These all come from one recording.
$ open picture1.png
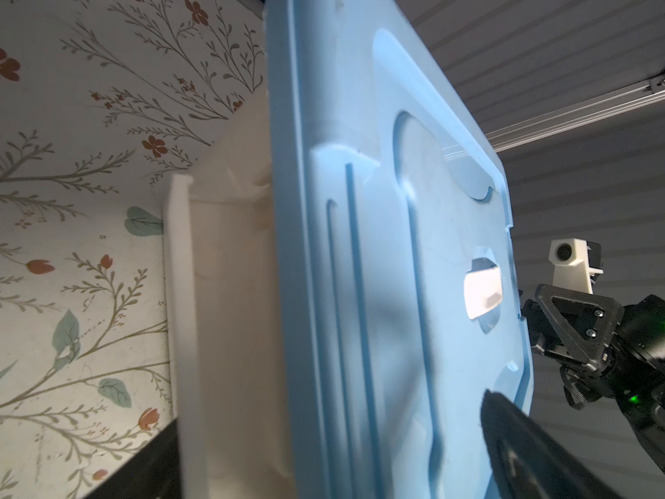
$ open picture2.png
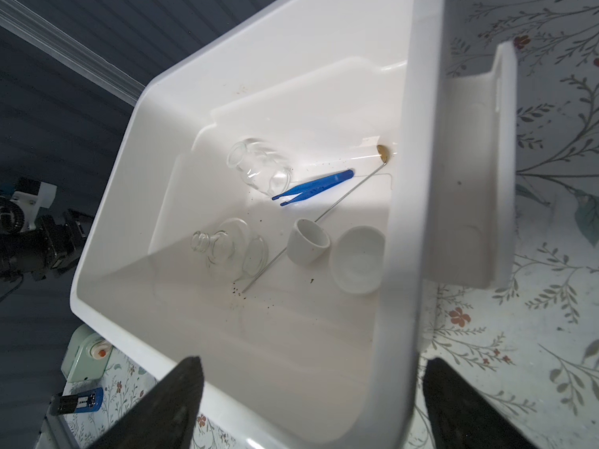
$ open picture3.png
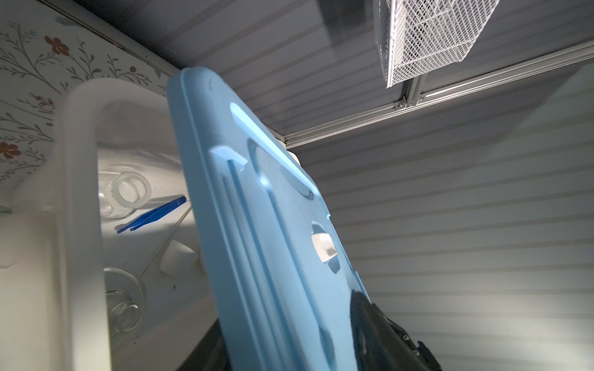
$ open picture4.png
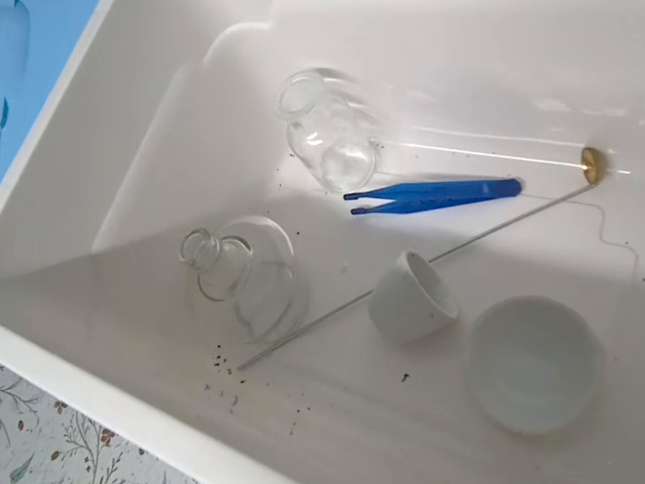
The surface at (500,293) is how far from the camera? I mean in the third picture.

57.1 centimeters.

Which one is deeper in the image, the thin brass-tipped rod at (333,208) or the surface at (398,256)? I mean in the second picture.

The thin brass-tipped rod at (333,208).

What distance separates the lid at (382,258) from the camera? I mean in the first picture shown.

8.6 centimeters.

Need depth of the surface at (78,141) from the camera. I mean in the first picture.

17.8 centimeters.

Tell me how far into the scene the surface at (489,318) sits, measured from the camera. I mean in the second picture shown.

20.1 centimeters.

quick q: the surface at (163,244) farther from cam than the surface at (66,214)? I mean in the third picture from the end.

Nope.

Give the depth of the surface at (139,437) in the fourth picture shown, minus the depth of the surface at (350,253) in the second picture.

-9.9 centimeters.

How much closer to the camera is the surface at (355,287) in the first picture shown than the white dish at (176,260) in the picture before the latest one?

22.2 centimeters.

